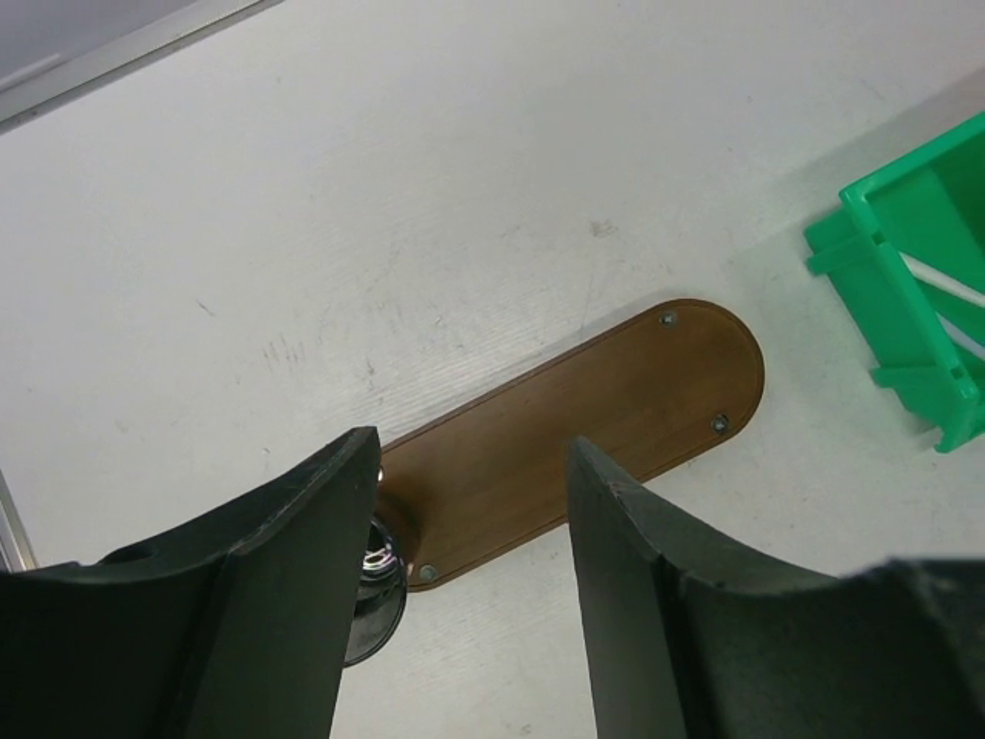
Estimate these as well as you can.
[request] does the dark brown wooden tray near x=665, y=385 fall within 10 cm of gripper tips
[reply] No
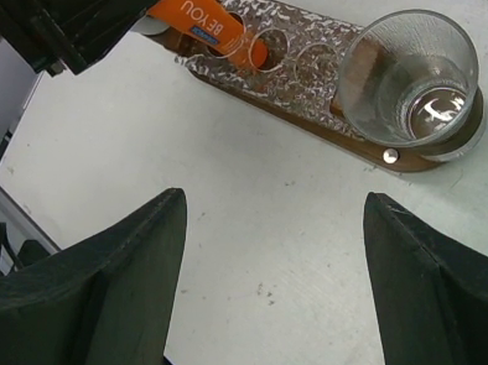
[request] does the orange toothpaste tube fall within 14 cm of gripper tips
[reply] No
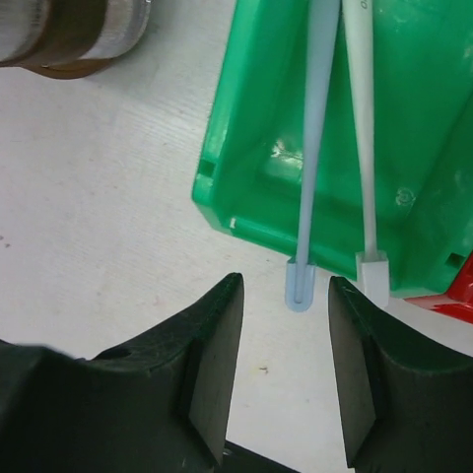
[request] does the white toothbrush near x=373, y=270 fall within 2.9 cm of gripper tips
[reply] No
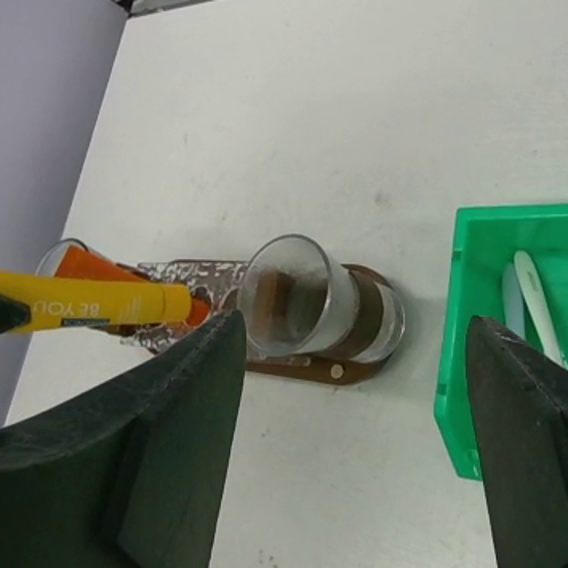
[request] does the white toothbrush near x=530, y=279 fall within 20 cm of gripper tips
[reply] No
